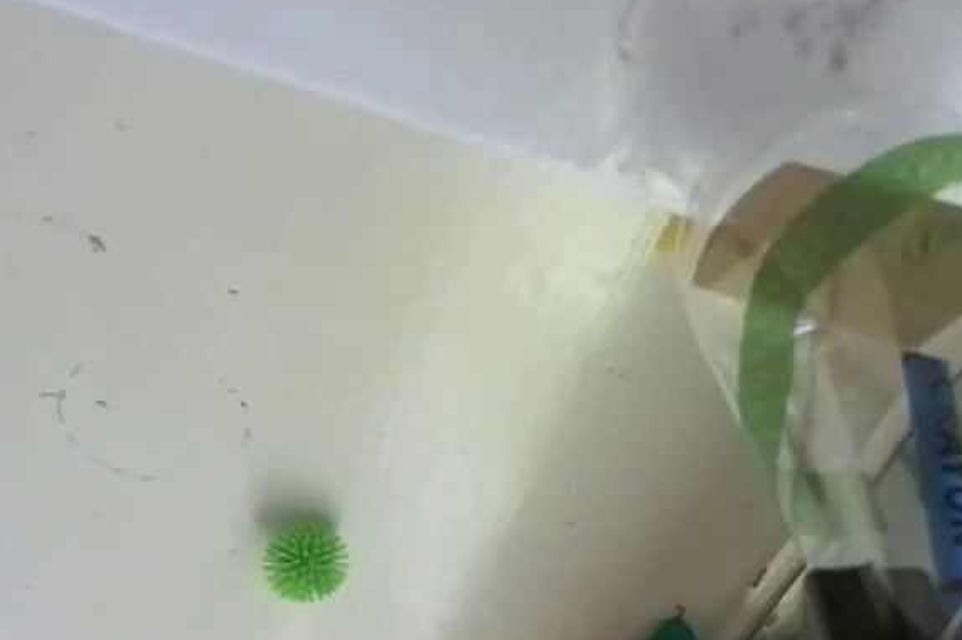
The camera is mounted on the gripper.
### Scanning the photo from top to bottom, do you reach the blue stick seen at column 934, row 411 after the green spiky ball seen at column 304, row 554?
No.

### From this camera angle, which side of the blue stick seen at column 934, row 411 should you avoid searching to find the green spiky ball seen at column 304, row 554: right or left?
Right.

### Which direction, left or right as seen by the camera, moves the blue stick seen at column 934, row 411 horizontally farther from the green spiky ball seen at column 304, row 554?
Right.

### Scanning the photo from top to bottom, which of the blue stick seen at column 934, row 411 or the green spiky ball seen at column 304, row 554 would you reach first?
The blue stick.

